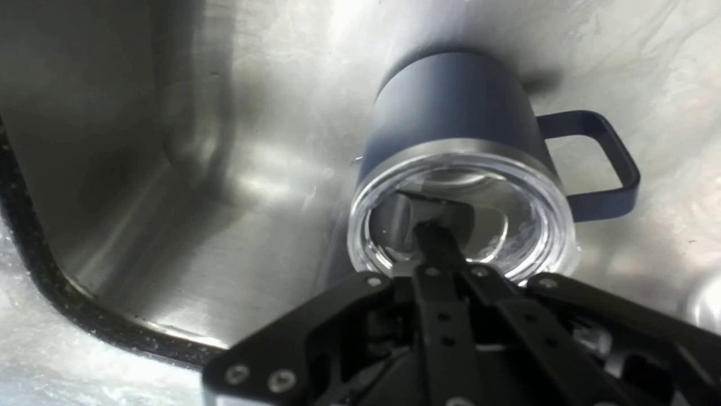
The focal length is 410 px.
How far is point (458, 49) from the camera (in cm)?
21.6
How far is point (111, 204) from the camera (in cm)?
19.5
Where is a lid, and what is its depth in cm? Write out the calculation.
Position in the image: (476, 192)
Edge pixels: (351, 208), (572, 221)
Span in the image = sqrt((572 - 351)^2 + (221 - 208)^2) = 221 px
Real span ≈ 8.7 cm
Depth = focal length * real span / span in the image = 410 * 8.7 / 221 = 16.1 cm
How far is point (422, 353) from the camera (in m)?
0.09
